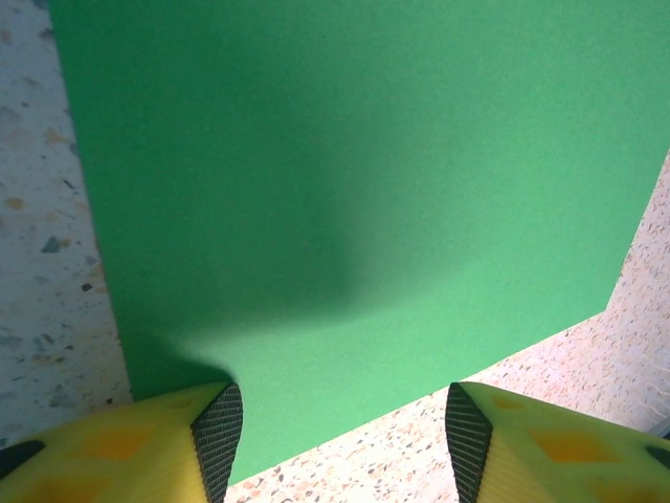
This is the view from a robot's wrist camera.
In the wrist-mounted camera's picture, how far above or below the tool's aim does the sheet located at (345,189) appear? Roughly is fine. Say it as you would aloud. five centimetres up
